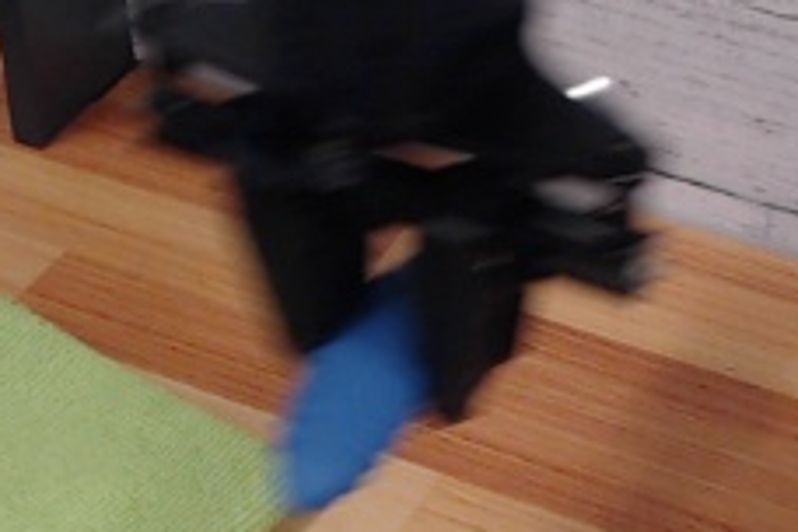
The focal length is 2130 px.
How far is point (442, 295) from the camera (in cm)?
37.7
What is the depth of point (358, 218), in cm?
40.8
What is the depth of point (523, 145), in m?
0.35
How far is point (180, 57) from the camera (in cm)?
38.9
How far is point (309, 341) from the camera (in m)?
0.41
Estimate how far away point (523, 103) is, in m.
0.36
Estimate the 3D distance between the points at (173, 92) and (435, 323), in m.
0.07
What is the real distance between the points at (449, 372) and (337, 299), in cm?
3.3
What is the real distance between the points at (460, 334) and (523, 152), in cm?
4.1
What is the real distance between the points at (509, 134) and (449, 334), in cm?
4.4
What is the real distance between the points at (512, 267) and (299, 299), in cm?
4.5
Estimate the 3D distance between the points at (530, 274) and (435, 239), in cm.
3.4
